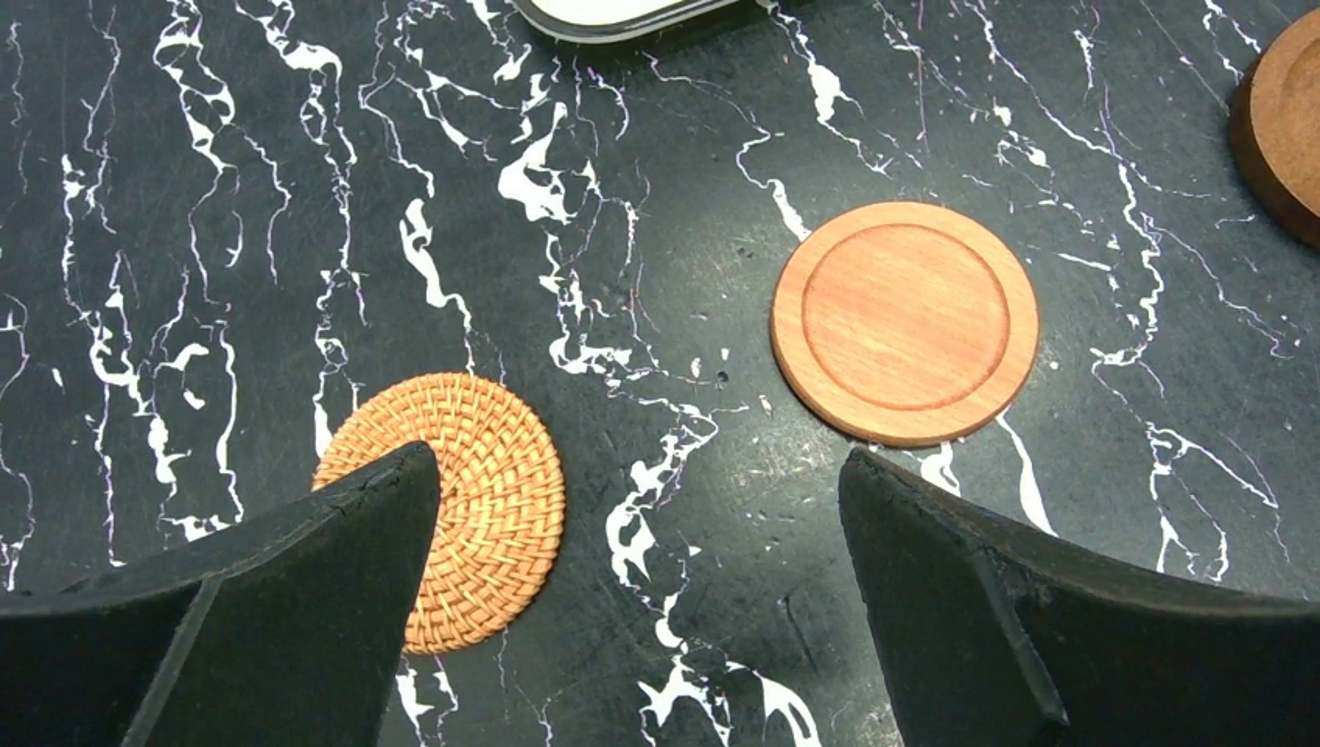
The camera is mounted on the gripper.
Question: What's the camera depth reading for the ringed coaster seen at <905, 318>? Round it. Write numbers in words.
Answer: Nine inches.

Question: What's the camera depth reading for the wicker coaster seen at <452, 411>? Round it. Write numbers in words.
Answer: Ten inches.

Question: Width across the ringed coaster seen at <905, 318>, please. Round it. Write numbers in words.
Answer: Three inches.

